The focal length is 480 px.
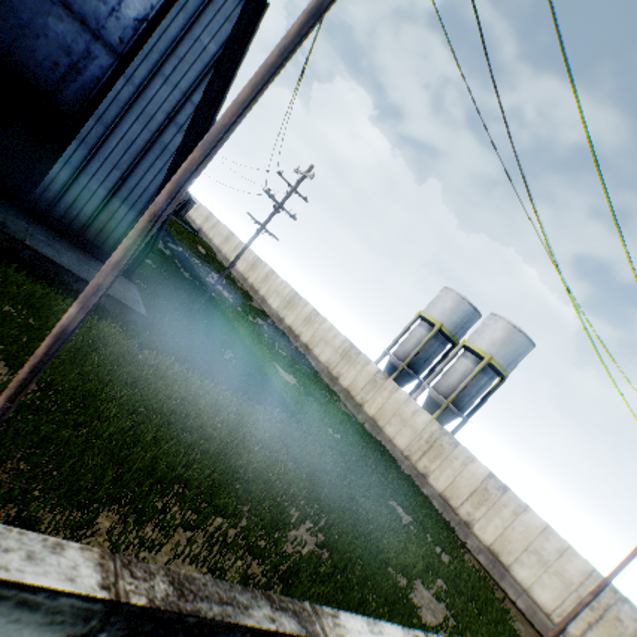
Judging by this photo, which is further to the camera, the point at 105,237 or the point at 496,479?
the point at 496,479

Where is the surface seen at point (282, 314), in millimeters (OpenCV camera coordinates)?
(-3599, -350, 46168)

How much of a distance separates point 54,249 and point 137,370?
532cm

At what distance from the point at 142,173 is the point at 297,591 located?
14731mm

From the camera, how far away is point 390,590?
12.7 metres

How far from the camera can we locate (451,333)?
1630 inches

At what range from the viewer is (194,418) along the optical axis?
12950 millimetres

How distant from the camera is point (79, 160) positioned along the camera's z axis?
16.2 m

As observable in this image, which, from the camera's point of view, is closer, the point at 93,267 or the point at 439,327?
the point at 93,267

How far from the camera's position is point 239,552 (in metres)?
8.90

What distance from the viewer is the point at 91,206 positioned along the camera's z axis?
17012mm

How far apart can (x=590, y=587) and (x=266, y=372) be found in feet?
55.8

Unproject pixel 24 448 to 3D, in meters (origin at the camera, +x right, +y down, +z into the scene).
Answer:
(-4.59, 2.03, 7.10)

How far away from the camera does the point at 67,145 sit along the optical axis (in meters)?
15.8

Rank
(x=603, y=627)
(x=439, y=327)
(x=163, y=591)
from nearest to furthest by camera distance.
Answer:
(x=163, y=591)
(x=603, y=627)
(x=439, y=327)

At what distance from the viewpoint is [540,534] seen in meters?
22.9

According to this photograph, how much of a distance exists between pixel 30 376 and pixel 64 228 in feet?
43.8

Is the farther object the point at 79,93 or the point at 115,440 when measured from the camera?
the point at 79,93

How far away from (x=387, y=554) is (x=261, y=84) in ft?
45.1

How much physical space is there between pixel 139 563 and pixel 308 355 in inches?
1519

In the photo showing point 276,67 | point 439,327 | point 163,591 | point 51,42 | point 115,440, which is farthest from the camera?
point 439,327

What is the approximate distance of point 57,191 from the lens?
16.3 meters

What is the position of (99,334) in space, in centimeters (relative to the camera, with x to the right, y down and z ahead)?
(-618, 48, 1300)
